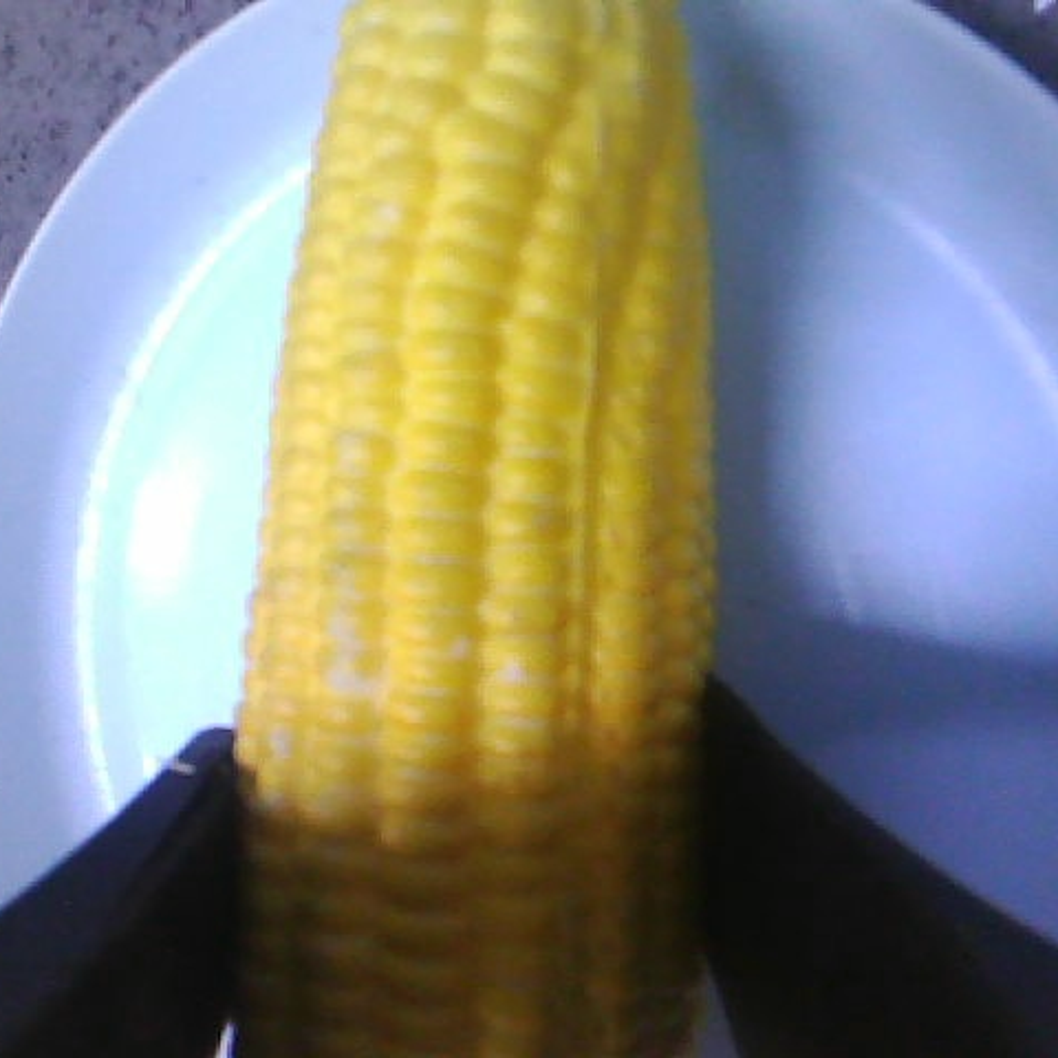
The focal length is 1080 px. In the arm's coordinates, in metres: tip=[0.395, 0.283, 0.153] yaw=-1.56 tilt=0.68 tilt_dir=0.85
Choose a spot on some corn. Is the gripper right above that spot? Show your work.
Corn: pixel (483, 552)
Going straight down, the gripper lands at: (481, 801)
Gap right in the picture ≈ 0.013 m
Gap up in the picture ≈ 0.026 m
Picture right, in the arm's axes = (cos(yaw), sin(yaw)) = (cos(-1.56), sin(-1.56)) = (0.011, -1.000)
Picture up, in the arm's axes = (-sin(yaw), cos(yaw)) = (1.000, 0.011)
Move = gap right × picture right + gap up × picture up = 0.013 × (0.011, -1.000) + 0.026 × (1.000, 0.011) = (0.026, -0.013) m
Target = tip + move = (0.395, 0.283) + (0.026, -0.013) = (0.421, 0.270) m
Distance to move = √(0.026² + (-0.013)²) = 0.029 m
Lined up (within 0.02 m)? 0.029 ≥ 0.02, so no
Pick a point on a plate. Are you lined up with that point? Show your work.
Plate: pixel (902, 351)
Going straight down, the gripper lands at: (481, 801)
Gap right in the picture ≈ 0.040 m
Gap up in the picture ≈ 0.049 m
Picture right, in the arm's axes = (cos(yaw), sin(yaw)) = (cos(-1.56), sin(-1.56)) = (0.011, -1.000)
Picture up, in the arm's axes = (-sin(yaw), cos(yaw)) = (1.000, 0.011)
Move = gap right × picture right + gap up × picture up = 0.040 × (0.011, -1.000) + 0.049 × (1.000, 0.011) = (0.049, -0.039) m
Target = tip + move = (0.395, 0.283) + (0.049, -0.039) = (0.444, 0.244) m
Distance to move = √(0.049² + (-0.039)²) = 0.063 m
Lined up (within 0.02 m)? 0.063 ≥ 0.02, so no
